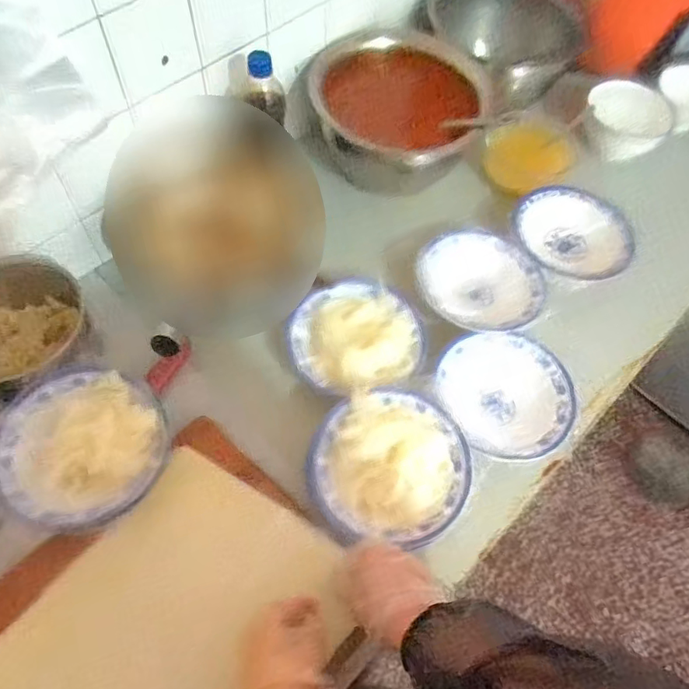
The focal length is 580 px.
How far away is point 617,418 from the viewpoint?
1.539 metres

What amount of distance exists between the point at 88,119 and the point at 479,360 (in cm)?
52.4

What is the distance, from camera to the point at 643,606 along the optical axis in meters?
1.318

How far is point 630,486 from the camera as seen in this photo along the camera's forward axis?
145.3 cm

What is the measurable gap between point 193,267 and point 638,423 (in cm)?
128.3

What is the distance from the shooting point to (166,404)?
2.294 ft

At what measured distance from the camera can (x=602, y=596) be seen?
4.364ft

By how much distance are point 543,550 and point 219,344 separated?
101.4cm

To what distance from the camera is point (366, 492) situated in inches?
24.24

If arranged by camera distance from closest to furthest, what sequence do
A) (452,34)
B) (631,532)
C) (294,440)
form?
(294,440) < (452,34) < (631,532)

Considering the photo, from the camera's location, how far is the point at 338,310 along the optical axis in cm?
74.9

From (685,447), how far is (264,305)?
1287mm

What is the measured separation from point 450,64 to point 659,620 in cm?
125.2

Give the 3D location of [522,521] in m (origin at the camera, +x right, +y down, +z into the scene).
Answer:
(0.430, 0.426, 1.398)

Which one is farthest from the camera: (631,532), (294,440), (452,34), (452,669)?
(631,532)

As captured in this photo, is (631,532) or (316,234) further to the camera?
(631,532)

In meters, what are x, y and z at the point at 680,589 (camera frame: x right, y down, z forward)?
(0.771, 0.564, 1.334)

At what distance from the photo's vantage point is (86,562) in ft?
1.893

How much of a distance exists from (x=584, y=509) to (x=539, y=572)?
203 mm

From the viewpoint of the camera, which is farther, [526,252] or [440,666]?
[526,252]

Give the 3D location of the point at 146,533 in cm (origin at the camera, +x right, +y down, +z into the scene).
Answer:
(-20.3, 19.4, 59.5)

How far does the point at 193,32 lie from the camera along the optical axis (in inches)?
27.04
